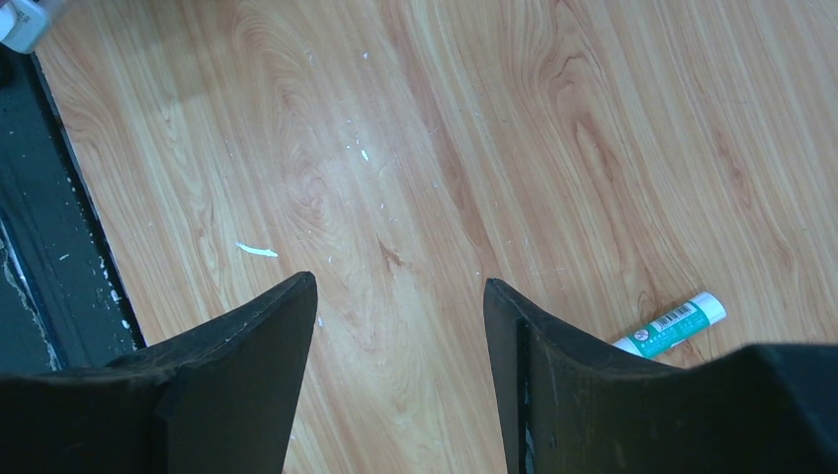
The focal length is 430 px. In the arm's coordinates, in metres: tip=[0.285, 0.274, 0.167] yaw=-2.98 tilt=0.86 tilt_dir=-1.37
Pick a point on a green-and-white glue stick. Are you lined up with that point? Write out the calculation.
Green-and-white glue stick: pixel (700, 313)
Where the gripper would land if lowered vertically: (420, 256)
Offset right in the picture: about 0.180 m
Offset up in the picture: about -0.037 m
Picture right, in the arm's axes = (cos(yaw), sin(yaw)) = (cos(-2.98), sin(-2.98)) = (-0.987, -0.161)
Picture up, in the arm's axes = (-sin(yaw), cos(yaw)) = (0.161, -0.987)
Move = offset right * picture right + offset up * picture up = 0.180 * (-0.987, -0.161) + (-0.037) * (0.161, -0.987) = (-0.184, 0.008) m
New position = tip + move = (0.285, 0.274) + (-0.184, 0.008) = (0.101, 0.282) m
Length of the move = sqrt((-0.184)^2 + 0.008^2) = 0.184 m
Lined up (within 0.02 m)? 0.184 >= 0.02, so no
